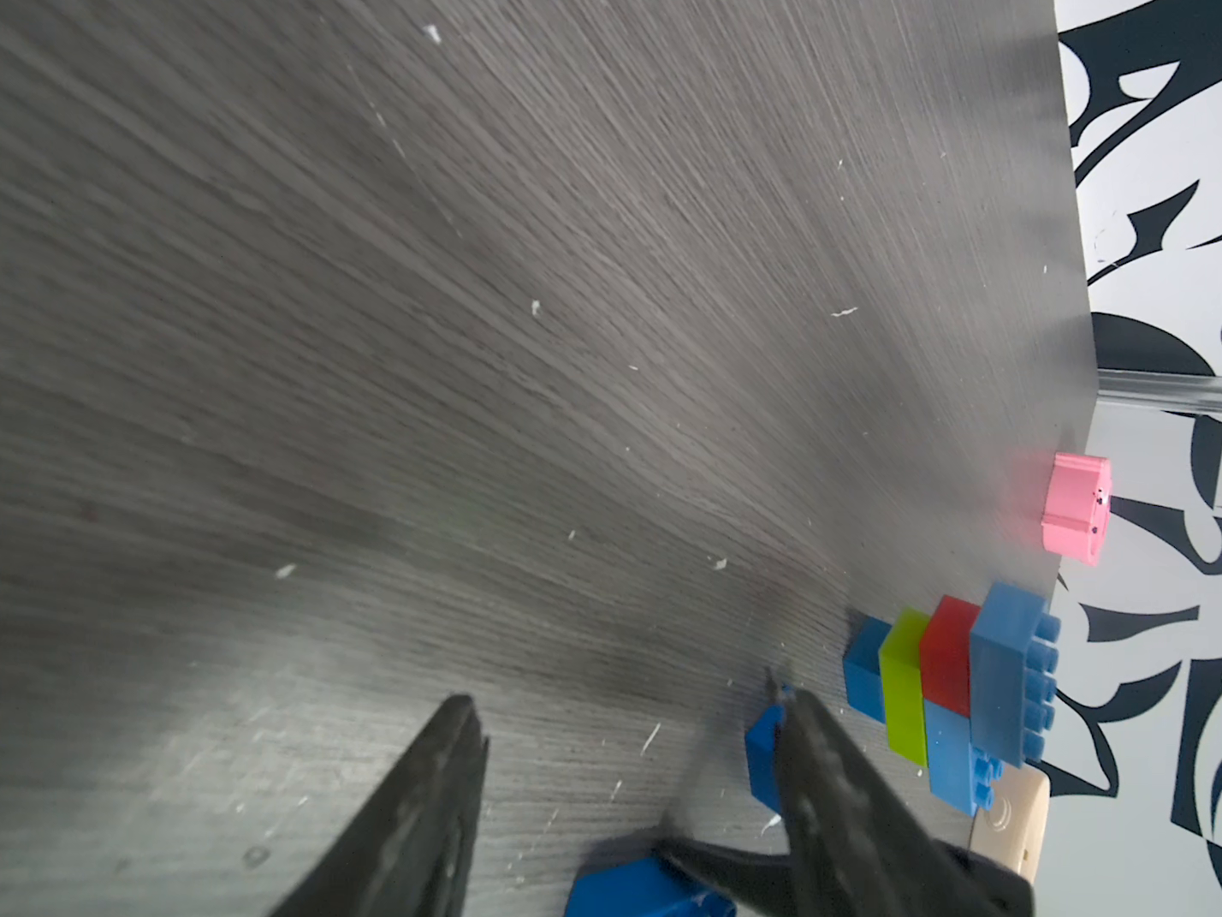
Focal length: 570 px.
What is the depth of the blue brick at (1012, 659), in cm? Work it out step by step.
Actual span ≈ 6.8 cm
Edges: (1007, 762), (1017, 588)
Apparent span = √((1017 - 1007)² + (762 - 588)²) = 174 px
Distance from the camera = focal length × actual span / apparent span = 570 × 6.8 / 174 = 22.3 cm
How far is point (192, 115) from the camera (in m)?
0.090
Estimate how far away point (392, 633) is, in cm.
12.2
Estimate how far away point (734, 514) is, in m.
0.205
